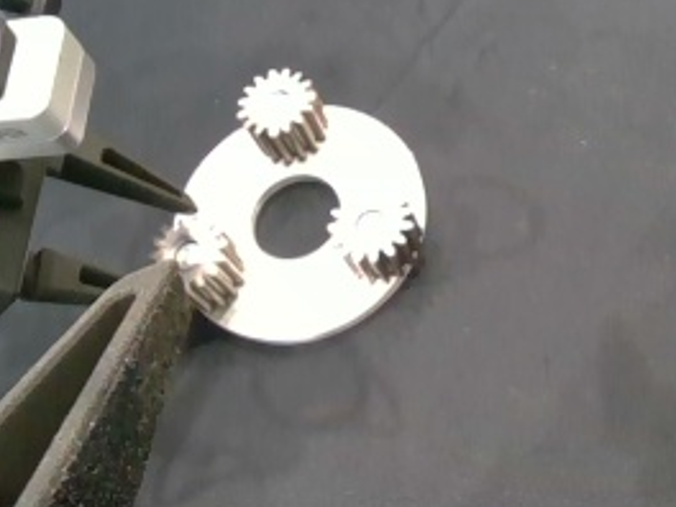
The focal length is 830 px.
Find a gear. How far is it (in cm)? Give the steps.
Location: (280, 106)
Edges: (257, 78), (312, 151)
Apparent size = √((312 − 257)² + (151 − 78)²) = 91 px
Physical size ≈ 4.7 cm
Depth = focal length × physical size / apparent size = 830 × 4.7 / 91 = 42.9 cm
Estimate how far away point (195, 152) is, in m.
0.477
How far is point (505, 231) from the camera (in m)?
0.423
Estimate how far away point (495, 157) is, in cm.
43.9
